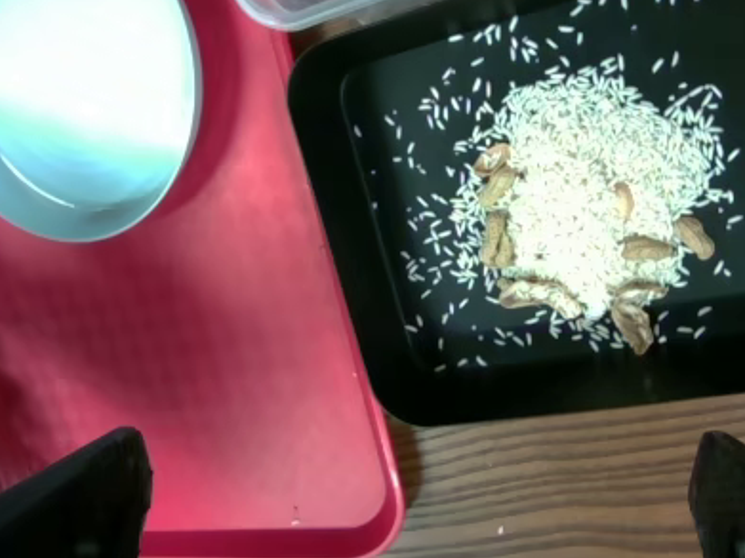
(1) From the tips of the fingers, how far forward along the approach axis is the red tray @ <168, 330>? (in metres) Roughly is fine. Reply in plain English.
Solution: Roughly 0.24 meters.
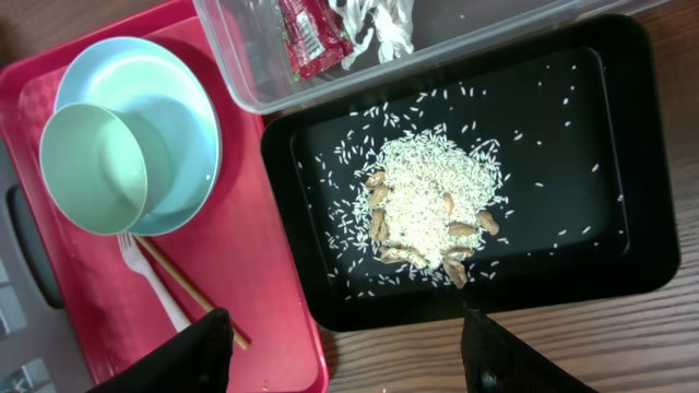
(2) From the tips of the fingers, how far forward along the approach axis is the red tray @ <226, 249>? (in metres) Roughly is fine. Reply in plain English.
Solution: Roughly 0.23 meters.
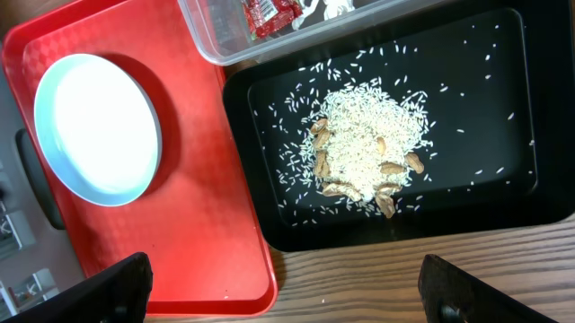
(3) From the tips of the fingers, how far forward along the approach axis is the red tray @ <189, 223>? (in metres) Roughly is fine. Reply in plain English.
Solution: Roughly 0.23 meters.
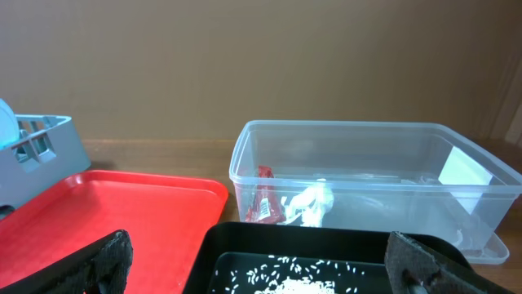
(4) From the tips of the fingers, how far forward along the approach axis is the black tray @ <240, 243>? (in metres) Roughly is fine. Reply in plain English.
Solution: Roughly 0.17 meters.
